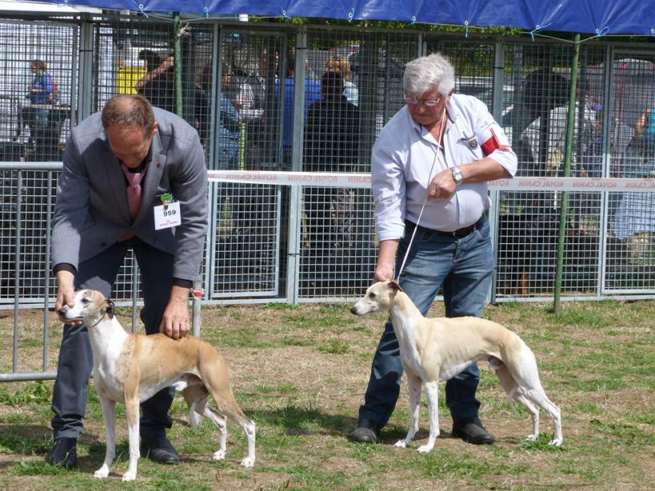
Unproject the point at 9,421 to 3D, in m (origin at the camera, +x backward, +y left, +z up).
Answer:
(-11.47, 1.74, -0.96)

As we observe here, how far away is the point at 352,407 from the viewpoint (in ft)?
41.3

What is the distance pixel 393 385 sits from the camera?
436 inches

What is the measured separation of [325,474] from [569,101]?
10641 millimetres

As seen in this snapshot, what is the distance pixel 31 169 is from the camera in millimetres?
11468

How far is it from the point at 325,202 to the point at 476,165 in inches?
369

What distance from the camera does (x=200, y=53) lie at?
19.0 metres

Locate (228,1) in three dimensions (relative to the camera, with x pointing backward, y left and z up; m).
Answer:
(-17.25, 0.82, 2.01)

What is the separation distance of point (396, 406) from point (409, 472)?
271 cm

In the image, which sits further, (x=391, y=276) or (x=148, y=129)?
(x=391, y=276)

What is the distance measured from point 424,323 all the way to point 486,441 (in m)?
0.92

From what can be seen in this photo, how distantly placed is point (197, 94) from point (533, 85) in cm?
349

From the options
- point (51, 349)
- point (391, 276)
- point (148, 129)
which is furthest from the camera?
point (51, 349)

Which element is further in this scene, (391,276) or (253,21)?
(253,21)

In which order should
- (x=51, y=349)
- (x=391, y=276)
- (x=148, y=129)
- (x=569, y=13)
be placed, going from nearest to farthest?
(x=148, y=129) < (x=391, y=276) < (x=51, y=349) < (x=569, y=13)

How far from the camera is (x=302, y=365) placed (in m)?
14.9

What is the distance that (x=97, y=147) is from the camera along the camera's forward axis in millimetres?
9195

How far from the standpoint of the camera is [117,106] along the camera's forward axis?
860 cm

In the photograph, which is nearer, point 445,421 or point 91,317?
point 91,317

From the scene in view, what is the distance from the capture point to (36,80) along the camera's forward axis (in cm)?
1831

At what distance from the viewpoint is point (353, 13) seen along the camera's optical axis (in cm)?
1783

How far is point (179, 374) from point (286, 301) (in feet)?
33.7

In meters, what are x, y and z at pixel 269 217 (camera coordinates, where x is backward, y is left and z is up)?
(-19.39, 0.53, 0.26)
